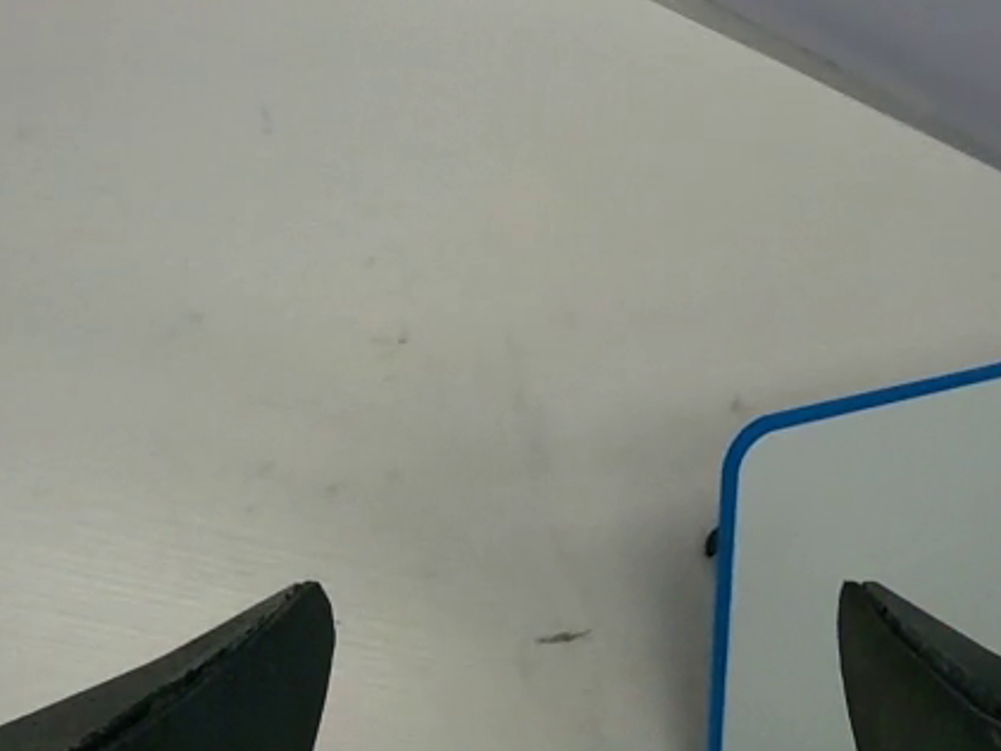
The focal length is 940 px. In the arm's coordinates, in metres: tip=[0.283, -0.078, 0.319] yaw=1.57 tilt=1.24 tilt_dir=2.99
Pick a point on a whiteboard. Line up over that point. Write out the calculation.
Whiteboard: pixel (949, 561)
Spot straight below the gripper: (347, 735)
Gap right in the image ≈ 0.264 m
Gap up in the image ≈ 0.085 m
Image right, in the arm's axes = (cos(yaw), sin(yaw)) = (cos(1.57), sin(1.57)) = (0.001, 1.000)
Image up, in the arm's axes = (-sin(yaw), cos(yaw)) = (-1.000, 0.001)
Move = gap right × image right + gap up × image up = 0.264 × (0.001, 1.000) + 0.085 × (-1.000, 0.001) = (-0.085, 0.264) m
New position = tip + move = (0.283, -0.078) + (-0.085, 0.264) = (0.198, 0.186) m
Distance to move = √((-0.085)² + 0.264²) = 0.277 m
Lined up already (within 0.02 m)? 0.277 ≥ 0.02, so no
